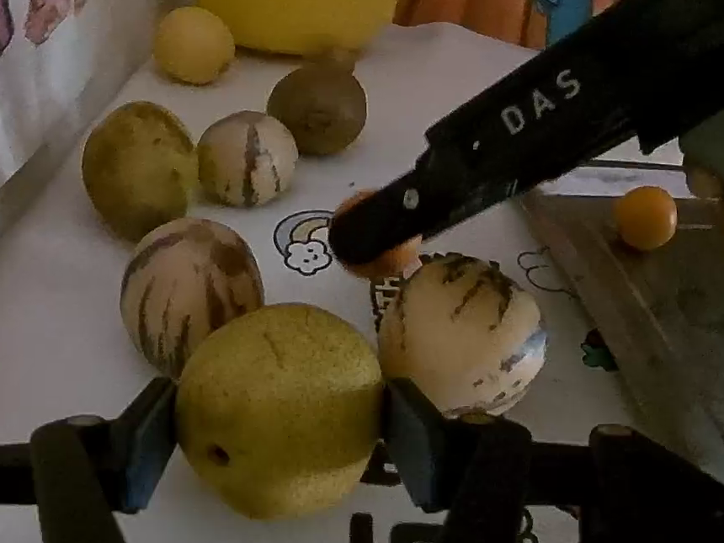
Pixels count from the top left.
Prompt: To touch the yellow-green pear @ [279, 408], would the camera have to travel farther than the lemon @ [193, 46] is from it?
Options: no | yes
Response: no

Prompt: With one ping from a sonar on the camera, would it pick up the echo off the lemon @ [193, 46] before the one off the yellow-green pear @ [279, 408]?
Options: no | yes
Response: no

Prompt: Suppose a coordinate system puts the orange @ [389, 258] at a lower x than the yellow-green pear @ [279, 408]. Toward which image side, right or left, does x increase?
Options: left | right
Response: left

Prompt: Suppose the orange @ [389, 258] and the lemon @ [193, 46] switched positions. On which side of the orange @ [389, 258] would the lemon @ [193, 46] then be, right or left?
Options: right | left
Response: right

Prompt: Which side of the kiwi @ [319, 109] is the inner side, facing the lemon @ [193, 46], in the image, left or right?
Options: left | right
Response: left

